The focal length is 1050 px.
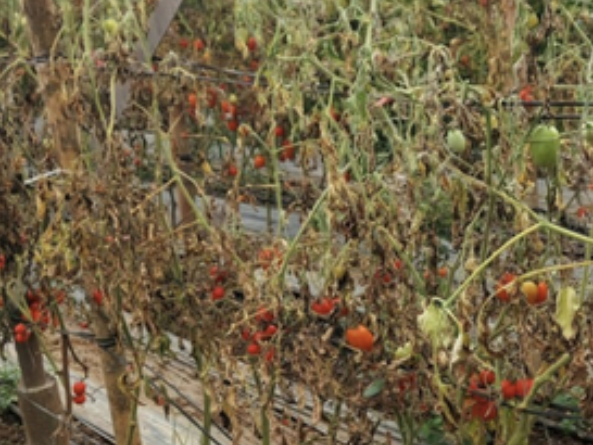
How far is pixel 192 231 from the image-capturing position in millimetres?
2347

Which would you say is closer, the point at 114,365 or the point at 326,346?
the point at 326,346

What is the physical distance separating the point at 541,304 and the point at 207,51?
261 centimetres

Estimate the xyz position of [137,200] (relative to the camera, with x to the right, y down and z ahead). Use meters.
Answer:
(-0.31, -0.04, 2.16)

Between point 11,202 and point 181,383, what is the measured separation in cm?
97

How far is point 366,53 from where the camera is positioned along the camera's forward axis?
1.75 m

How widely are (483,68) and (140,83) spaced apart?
5.40 ft

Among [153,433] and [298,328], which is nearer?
[298,328]

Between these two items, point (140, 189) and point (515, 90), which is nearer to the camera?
point (515, 90)

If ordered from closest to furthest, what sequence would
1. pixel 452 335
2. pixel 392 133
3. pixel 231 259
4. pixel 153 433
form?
1. pixel 452 335
2. pixel 392 133
3. pixel 231 259
4. pixel 153 433

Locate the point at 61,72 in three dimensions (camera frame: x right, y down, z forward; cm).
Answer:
(-45, -29, 214)

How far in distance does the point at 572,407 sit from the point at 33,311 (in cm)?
138

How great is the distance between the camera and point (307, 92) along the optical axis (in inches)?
95.6

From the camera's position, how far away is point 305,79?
217 centimetres

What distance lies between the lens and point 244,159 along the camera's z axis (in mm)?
3123

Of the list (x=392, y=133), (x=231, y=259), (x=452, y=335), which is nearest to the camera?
(x=452, y=335)

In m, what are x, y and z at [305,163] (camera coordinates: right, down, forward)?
(0.02, -0.12, 2.09)

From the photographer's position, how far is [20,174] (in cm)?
249

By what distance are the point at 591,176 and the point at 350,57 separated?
74 cm

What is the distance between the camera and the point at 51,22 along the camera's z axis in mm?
2344

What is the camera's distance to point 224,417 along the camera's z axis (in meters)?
2.00

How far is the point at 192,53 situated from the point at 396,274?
8.82ft

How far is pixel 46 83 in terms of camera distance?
221 cm
